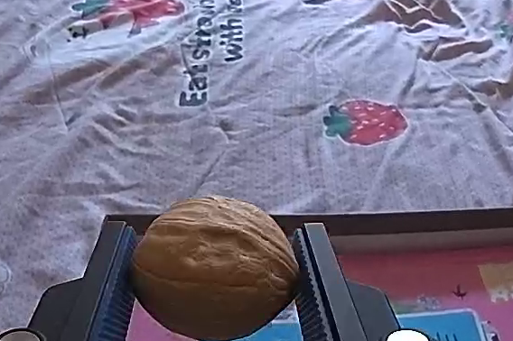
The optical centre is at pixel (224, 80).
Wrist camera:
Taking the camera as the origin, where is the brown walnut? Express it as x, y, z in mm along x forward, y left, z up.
101, 1, -32
